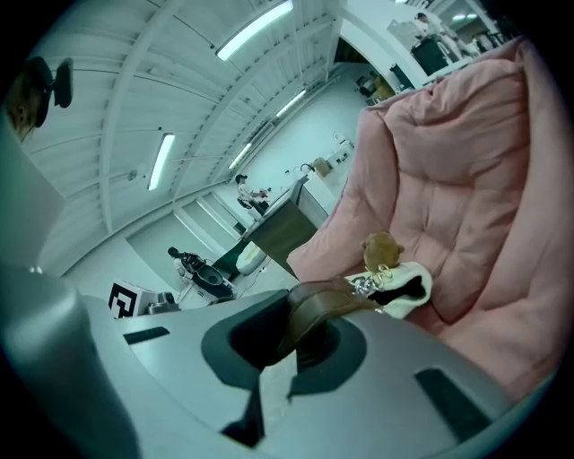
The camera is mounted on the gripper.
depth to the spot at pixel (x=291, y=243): 0.99 meters.
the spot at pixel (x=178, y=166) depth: 2.52 meters.
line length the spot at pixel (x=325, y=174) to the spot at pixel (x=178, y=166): 4.45 meters.
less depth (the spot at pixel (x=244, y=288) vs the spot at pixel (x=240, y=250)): The spot at pixel (x=244, y=288).
